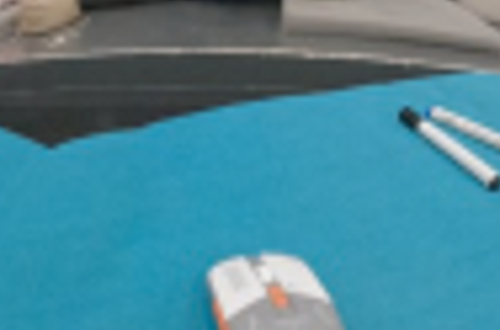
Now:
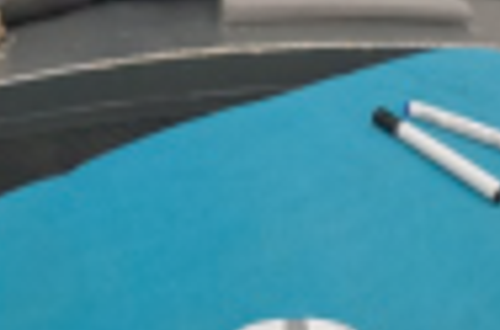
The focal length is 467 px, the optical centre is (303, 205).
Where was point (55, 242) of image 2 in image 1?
[125, 172]
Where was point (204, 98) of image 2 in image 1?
[258, 92]
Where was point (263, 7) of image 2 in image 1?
[318, 20]
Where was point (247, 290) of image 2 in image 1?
[277, 219]
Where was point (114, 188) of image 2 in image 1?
[178, 142]
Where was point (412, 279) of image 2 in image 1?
[409, 230]
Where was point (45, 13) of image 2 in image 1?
[117, 2]
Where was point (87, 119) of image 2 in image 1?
[151, 98]
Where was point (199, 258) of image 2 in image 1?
[242, 195]
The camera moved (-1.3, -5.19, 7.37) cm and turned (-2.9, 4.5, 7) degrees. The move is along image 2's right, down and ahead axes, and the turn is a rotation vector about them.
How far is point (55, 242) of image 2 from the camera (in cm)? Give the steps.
In image 1: (125, 172)
Lens distortion: too large to triangulate
Estimated depth ≈ 29.3 cm
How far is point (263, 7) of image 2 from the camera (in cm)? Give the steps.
In image 1: (318, 20)
Lens distortion: too large to triangulate
Estimated depth ≈ 71.2 cm
